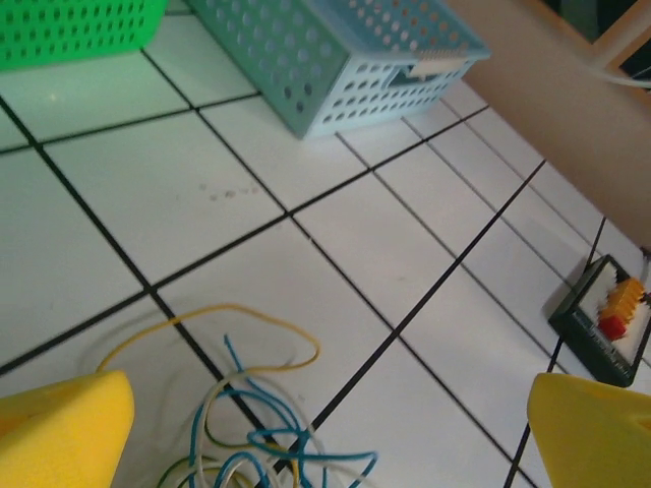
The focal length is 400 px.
To reach the green basket seen at <42, 31> from the image centre, should the gripper move away from or towards the image's right edge? Away from
Suppose the right side of the image were blacked out. Would the part of the green basket seen at <42, 31> be hidden? No
